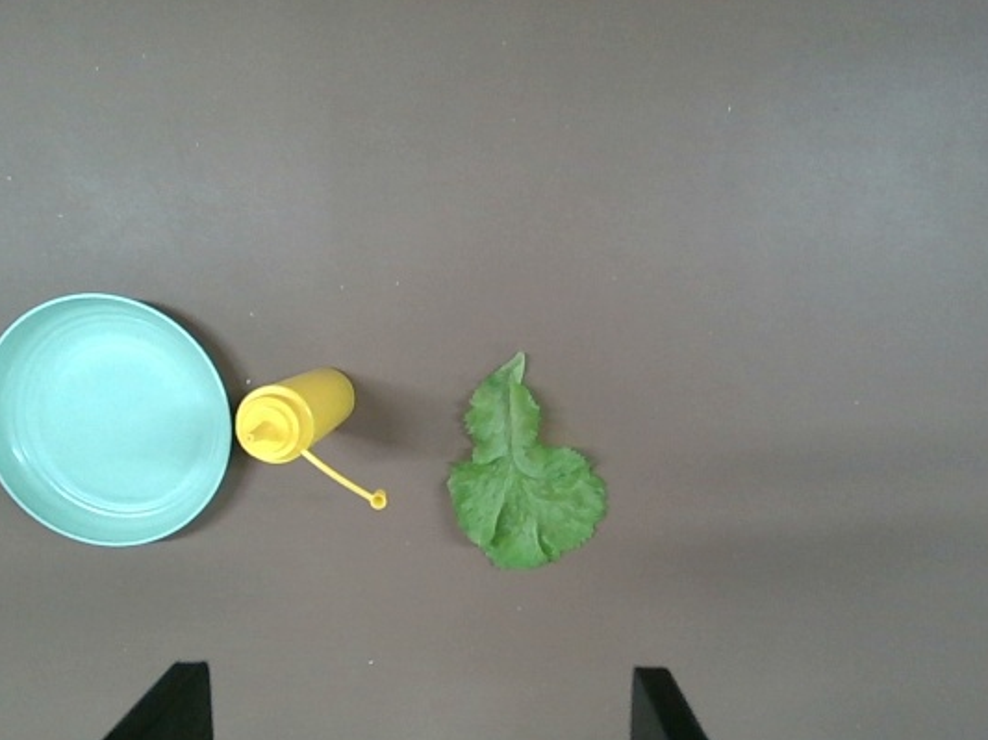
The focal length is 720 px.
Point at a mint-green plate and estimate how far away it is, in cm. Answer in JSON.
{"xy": [102, 401], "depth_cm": 56.5}
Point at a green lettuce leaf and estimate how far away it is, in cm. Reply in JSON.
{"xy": [531, 501], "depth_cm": 56.5}
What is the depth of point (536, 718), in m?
0.61
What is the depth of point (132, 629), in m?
0.60
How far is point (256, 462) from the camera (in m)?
0.58
